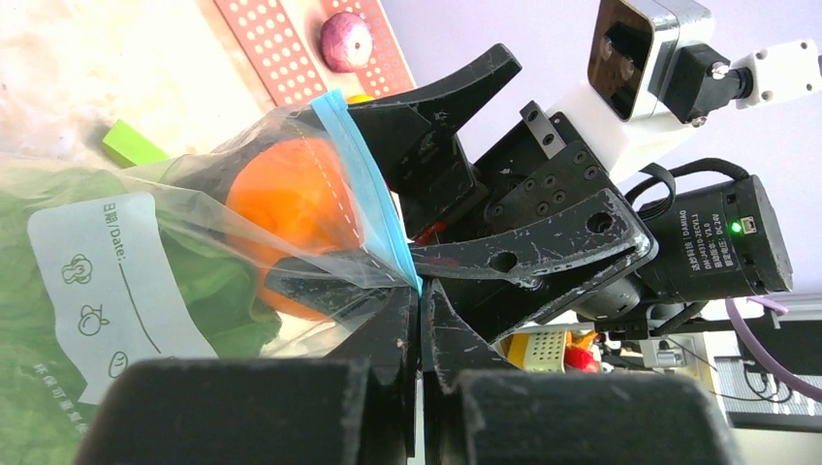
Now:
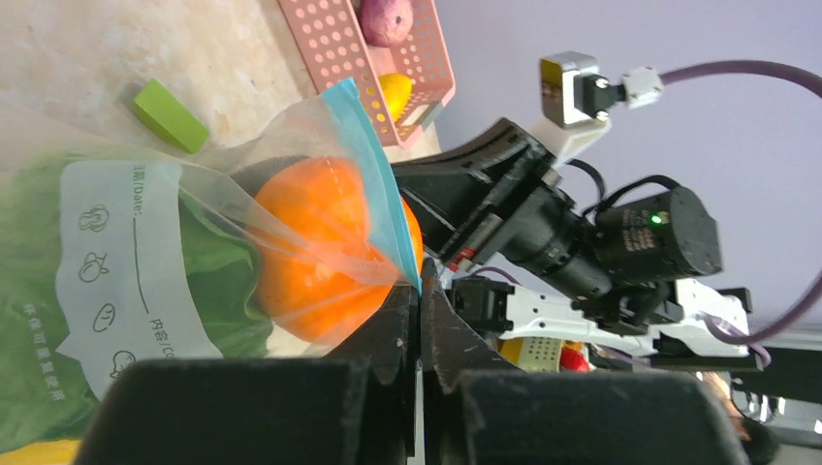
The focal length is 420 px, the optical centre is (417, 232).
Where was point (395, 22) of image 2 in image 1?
[354, 48]
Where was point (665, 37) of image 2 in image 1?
hidden
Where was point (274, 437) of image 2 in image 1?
on the gripper
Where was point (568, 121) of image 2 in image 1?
moved
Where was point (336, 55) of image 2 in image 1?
[296, 83]
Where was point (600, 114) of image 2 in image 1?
moved
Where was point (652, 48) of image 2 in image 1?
hidden
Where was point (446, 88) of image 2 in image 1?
hidden
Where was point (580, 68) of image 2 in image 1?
moved
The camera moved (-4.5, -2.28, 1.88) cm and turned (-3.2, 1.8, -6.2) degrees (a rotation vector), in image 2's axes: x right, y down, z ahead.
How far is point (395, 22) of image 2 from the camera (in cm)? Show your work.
Same point in image 1: (354, 48)
Lens distortion: small
Corrected for the turn = (354, 48) rotated by (3.2, -1.8, 6.2) degrees = (361, 12)
Shift in x = 361 − 395 = -34 px
Pixels from centre = 361 − 417 = -56 px
Depth = (focal length × move right − pixels from centre × move ahead) ÷ shift = (420 × (-4.5) − (-56) × 1.88) ÷ (-34) = (-1890 − (-105.28)) ÷ (-34) = -1784.72 ÷ (-34) = 52.5 cm
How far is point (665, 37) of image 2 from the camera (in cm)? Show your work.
Same point in image 1: hidden, so can't triangulate
Depth ≈ 59.9 cm
